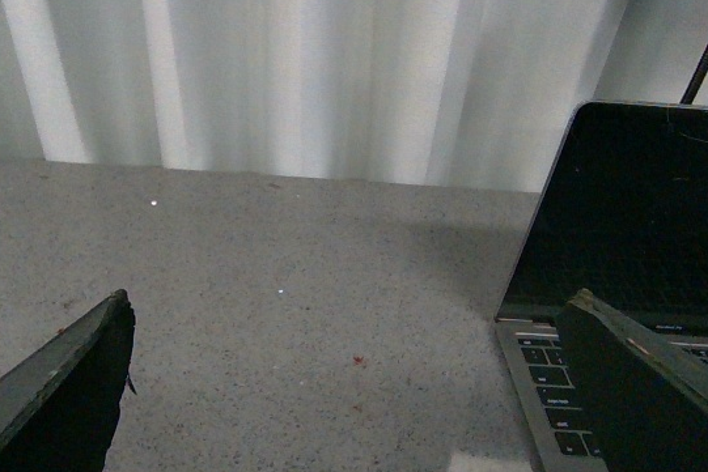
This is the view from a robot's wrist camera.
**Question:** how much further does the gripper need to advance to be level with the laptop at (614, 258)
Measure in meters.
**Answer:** Roughly 0.242 m.

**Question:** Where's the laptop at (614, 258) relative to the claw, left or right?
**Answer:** Right.

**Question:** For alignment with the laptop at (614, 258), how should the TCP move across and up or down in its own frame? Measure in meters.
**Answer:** Right 0.232 m, down 0.166 m.

